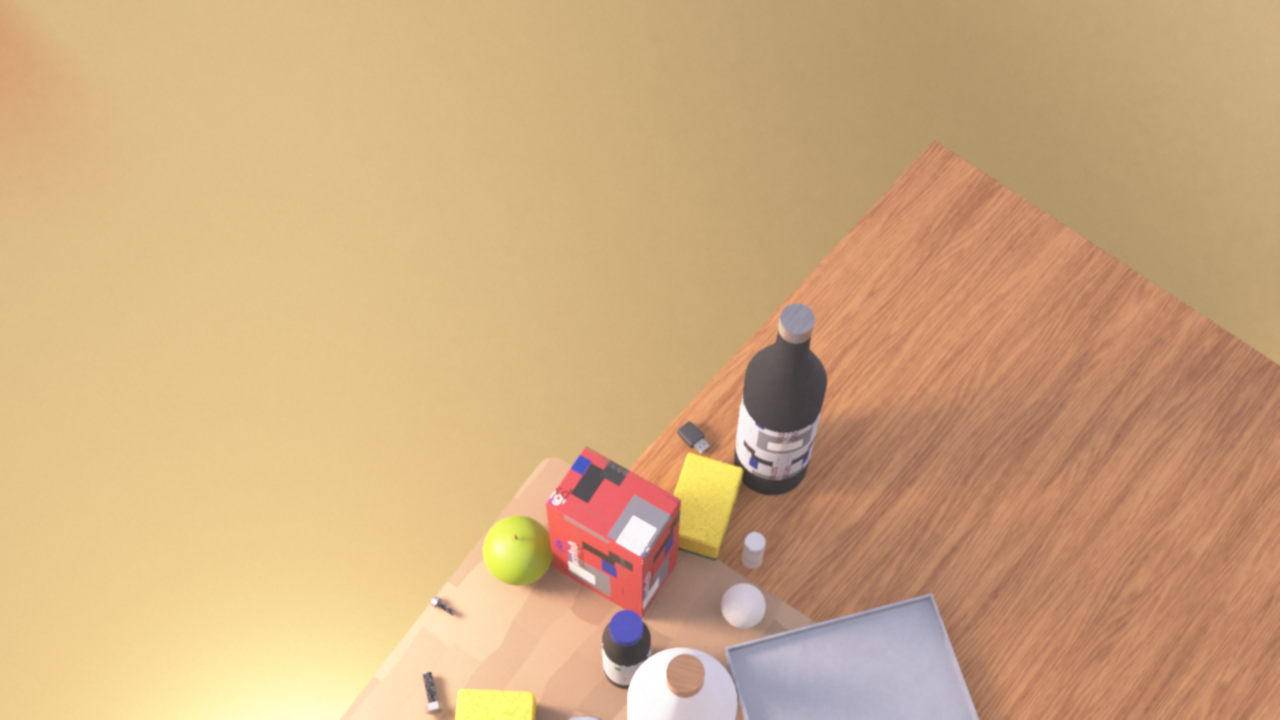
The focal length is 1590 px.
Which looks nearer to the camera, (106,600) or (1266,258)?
(106,600)

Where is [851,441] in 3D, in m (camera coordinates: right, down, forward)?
(0.218, 0.084, 1.641)

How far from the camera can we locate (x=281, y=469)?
230.4 centimetres

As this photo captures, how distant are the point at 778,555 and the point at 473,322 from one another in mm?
955

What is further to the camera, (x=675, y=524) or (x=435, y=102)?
(x=435, y=102)

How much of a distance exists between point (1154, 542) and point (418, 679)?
0.740 meters

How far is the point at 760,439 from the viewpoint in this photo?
1.506 m

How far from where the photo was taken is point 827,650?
1.535 m

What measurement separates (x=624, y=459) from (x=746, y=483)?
713 millimetres

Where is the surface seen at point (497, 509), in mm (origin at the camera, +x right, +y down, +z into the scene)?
(-204, 214, 2276)

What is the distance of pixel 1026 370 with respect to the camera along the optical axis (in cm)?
168.0

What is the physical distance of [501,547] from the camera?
152.2 cm

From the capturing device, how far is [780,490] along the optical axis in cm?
160.3

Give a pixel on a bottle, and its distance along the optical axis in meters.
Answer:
(625, 647), 1.428 meters

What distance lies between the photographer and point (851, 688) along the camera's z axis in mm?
1518

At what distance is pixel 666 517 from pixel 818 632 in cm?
22.8

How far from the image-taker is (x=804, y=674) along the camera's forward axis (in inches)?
59.99

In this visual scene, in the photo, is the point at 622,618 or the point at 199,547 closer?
the point at 622,618
